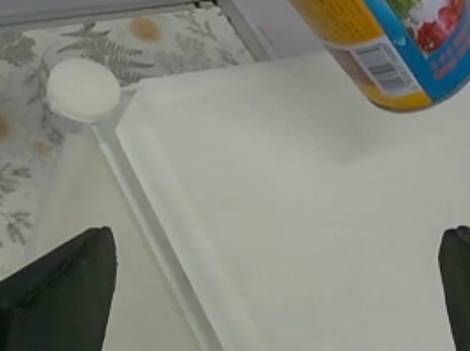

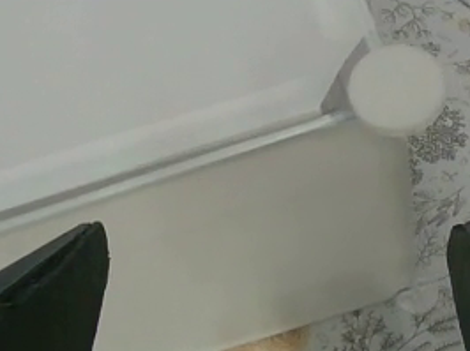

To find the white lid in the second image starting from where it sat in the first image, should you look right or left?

right

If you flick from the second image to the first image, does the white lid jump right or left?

left

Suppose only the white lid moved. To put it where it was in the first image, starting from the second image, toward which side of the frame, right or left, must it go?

left

